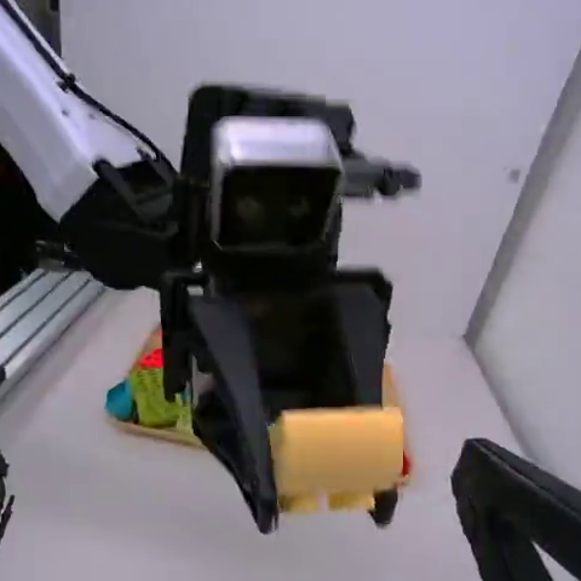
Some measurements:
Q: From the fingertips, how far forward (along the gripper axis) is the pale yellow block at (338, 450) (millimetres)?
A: 21 mm
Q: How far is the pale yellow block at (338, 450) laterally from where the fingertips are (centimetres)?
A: 2.7 cm to the right
